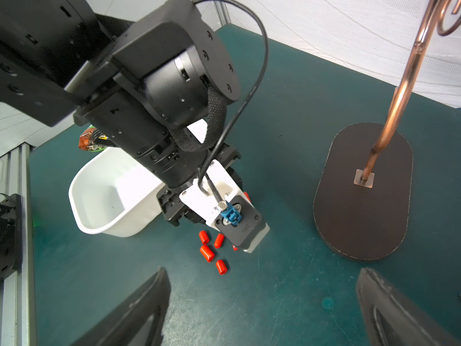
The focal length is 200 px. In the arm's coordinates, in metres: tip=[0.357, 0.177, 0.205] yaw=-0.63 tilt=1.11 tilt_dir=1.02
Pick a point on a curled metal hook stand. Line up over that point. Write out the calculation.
Curled metal hook stand: pixel (394, 113)
Spot straight below the gripper: (284, 311)
Offset right in the picture ≈ 0.111 m
Offset up in the picture ≈ 0.122 m
Picture right, in the arm's axes = (cos(yaw), sin(yaw)) = (cos(-0.63), sin(-0.63)) = (0.808, -0.589)
Picture up, in the arm's axes = (-sin(yaw), cos(yaw)) = (0.589, 0.808)
Move = offset right · picture right + offset up · picture up = 0.111 · (0.808, -0.589) + 0.122 · (0.589, 0.808) = (0.162, 0.033) m
Goal = tip + move = (0.357, 0.177) + (0.162, 0.033) = (0.519, 0.210) m
Length of the move = √(0.162² + 0.033²) = 0.165 m
Lined up to begin with (within 0.02 m)? 0.165 ≥ 0.02, so no
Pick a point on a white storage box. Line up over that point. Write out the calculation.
White storage box: pixel (114, 189)
Spot straight below the gripper: (284, 311)
Offset right in the picture ≈ -0.348 m
Offset up in the picture ≈ 0.198 m
Picture right, in the arm's axes = (cos(yaw), sin(yaw)) = (cos(-0.63), sin(-0.63)) = (0.808, -0.589)
Picture up, in the arm's axes = (-sin(yaw), cos(yaw)) = (0.589, 0.808)
Move = offset right · picture right + offset up · picture up = -0.348 · (0.808, -0.589) + 0.198 · (0.589, 0.808) = (-0.165, 0.365) m
Goal = tip + move = (0.357, 0.177) + (-0.165, 0.365) = (0.192, 0.542) m
Length of the move = √((-0.165)² + 0.365²) = 0.401 m
Lined up to begin with (within 0.02 m)? 0.401 ≥ 0.02, so no
